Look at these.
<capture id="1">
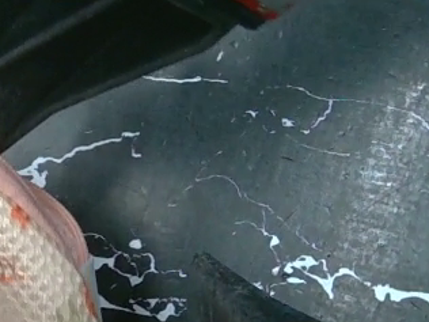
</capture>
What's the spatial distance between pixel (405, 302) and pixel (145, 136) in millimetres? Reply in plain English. Measured in 3D, the distance from pixel (405, 302) to pixel (145, 136) is 110 mm.
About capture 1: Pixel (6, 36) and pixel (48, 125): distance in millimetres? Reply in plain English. The Euclidean distance from pixel (6, 36) to pixel (48, 125) measures 125 mm.
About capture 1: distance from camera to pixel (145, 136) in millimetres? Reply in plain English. From where the picture was taken, pixel (145, 136) is about 231 mm away.
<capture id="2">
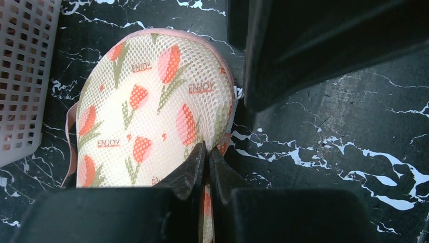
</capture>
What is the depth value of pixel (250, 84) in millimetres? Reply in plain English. The camera is separated from pixel (250, 84) by 102 mm.
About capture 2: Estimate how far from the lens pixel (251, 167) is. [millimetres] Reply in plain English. The depth of pixel (251, 167) is 207 mm.
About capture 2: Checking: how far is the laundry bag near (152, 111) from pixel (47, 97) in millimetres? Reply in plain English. The straight-line distance between the laundry bag near (152, 111) and pixel (47, 97) is 186 mm.
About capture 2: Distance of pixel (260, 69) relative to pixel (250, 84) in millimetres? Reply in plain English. The Euclidean distance from pixel (250, 84) to pixel (260, 69) measures 10 mm.
